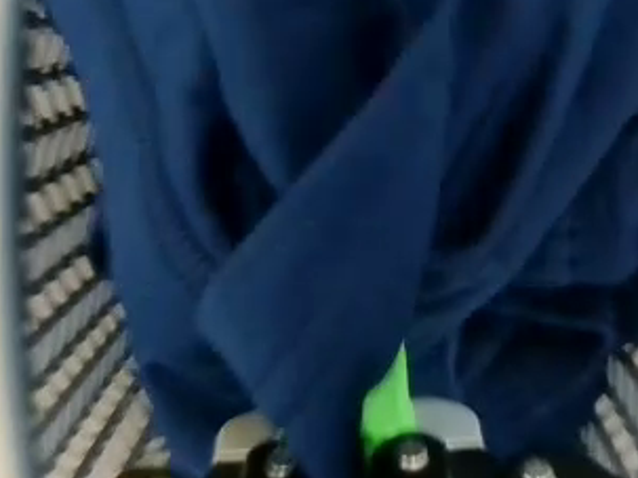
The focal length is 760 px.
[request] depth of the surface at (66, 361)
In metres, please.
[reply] 0.274 metres
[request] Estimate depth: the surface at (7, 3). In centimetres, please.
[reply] 20.2 centimetres
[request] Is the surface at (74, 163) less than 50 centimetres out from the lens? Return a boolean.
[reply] True
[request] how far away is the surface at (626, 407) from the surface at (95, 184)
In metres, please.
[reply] 0.213 metres
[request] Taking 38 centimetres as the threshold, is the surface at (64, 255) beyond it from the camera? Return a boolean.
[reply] False
